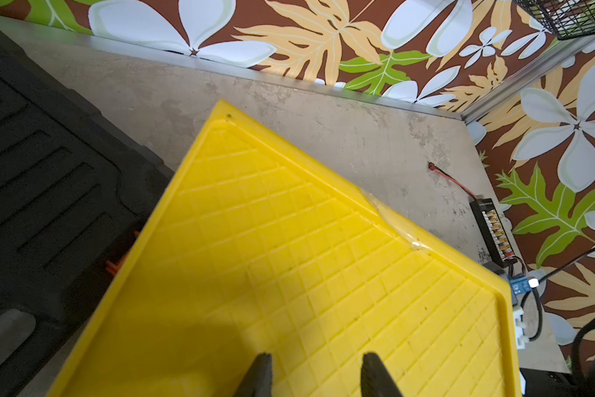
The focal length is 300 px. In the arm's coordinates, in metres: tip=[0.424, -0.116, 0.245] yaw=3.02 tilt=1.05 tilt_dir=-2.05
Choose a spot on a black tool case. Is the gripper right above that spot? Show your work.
Black tool case: pixel (31, 189)
Where the gripper would land: (308, 370)
Error right in the picture ~ -0.133 m
Error up in the picture ~ 0.100 m
Picture right, in the arm's axes = (cos(yaw), sin(yaw)) = (cos(3.02), sin(3.02)) = (-0.993, 0.121)
Picture up, in the arm's axes = (-sin(yaw), cos(yaw)) = (-0.121, -0.993)
Move = error right * picture right + error up * picture up = -0.133 * (-0.993, 0.121) + 0.100 * (-0.121, -0.993) = (0.120, -0.115) m
Goal = tip + move = (0.424, -0.116) + (0.120, -0.115) = (0.544, -0.231) m
Length of the move = sqrt(0.120**2 + (-0.115)**2) = 0.166 m
Lined up (within 0.02 m)? 0.166 >= 0.02, so no
